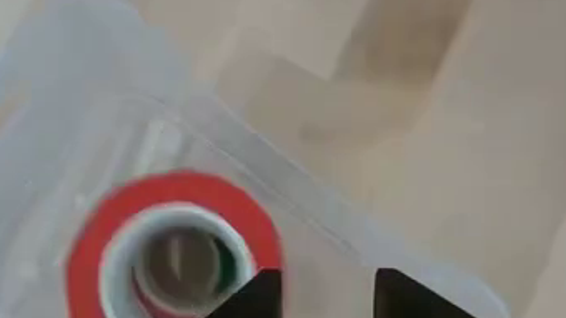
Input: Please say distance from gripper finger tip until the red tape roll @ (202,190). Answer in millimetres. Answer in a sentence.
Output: The straight-line distance between the gripper tips and the red tape roll @ (202,190) is 67 millimetres.
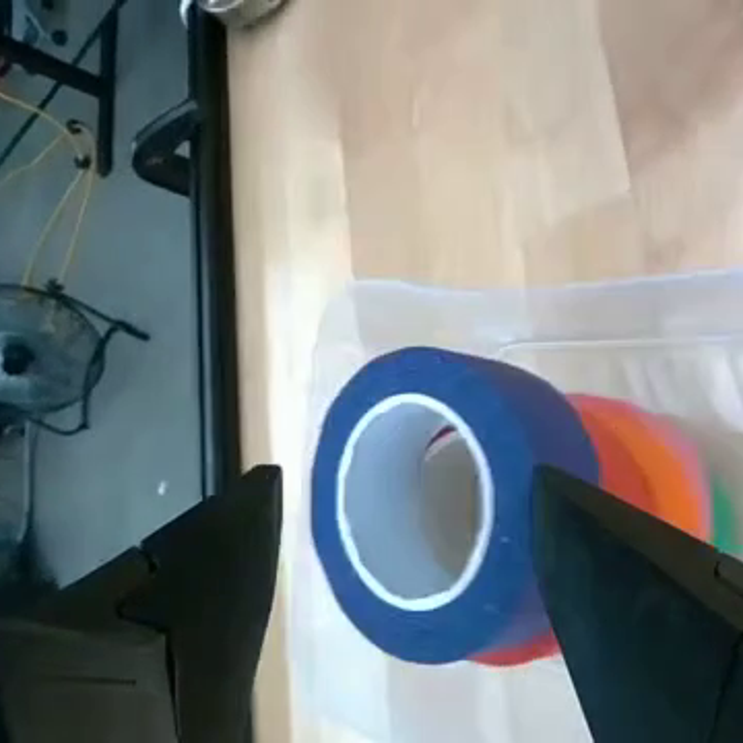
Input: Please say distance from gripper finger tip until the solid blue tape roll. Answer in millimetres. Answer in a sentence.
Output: The straight-line distance between the gripper tips and the solid blue tape roll is 38 millimetres.
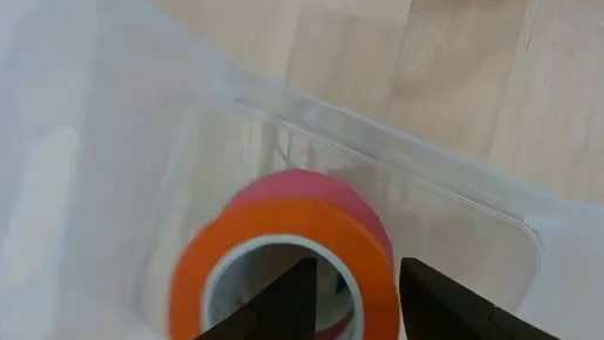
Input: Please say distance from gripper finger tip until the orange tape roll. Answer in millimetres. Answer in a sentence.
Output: The straight-line distance between the gripper tips and the orange tape roll is 24 millimetres.
